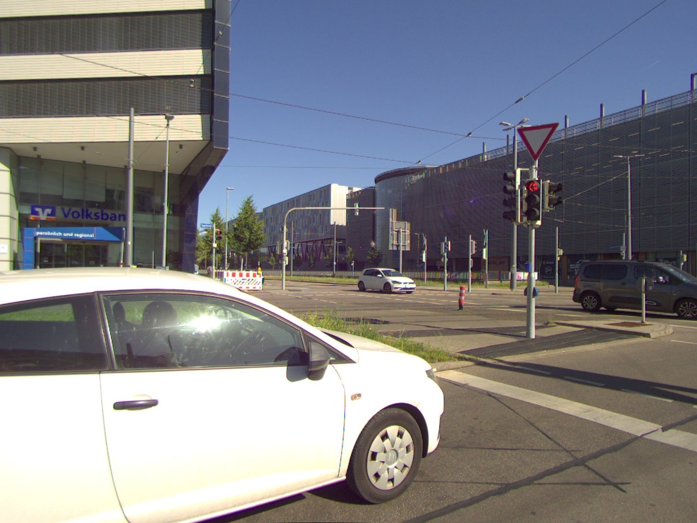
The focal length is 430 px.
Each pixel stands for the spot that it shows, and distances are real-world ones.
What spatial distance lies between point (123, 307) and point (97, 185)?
33.4 metres

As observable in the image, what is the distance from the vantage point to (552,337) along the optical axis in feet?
29.2

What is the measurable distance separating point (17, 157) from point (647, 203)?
69.0 meters

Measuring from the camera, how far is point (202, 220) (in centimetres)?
2216

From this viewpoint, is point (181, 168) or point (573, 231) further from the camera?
point (573, 231)

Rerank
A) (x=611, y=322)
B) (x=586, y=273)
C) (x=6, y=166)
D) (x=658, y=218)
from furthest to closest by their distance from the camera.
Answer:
(x=658, y=218)
(x=6, y=166)
(x=586, y=273)
(x=611, y=322)

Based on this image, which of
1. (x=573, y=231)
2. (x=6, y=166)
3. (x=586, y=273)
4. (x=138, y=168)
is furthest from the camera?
(x=573, y=231)

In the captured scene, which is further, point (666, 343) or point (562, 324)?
point (562, 324)

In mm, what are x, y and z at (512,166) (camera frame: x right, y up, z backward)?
(3446, 1939, -9325)

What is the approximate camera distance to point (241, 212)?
116 ft

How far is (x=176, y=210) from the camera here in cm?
3283

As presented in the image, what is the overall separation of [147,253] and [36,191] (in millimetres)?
9788

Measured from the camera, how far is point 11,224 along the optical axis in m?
26.9

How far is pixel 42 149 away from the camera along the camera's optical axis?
26.8 meters

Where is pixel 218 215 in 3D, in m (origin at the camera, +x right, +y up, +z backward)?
(-13.73, 4.67, -44.29)

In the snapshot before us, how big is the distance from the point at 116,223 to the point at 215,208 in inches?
627

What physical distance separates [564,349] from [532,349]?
54cm

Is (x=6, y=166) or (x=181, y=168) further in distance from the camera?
(x=181, y=168)

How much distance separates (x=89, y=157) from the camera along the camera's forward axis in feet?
94.7

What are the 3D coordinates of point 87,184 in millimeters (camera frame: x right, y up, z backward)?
(-18894, 5365, -29980)

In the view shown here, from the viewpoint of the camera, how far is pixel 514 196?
9286 millimetres

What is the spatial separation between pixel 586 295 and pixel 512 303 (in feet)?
8.88

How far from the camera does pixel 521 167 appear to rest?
30.7 ft
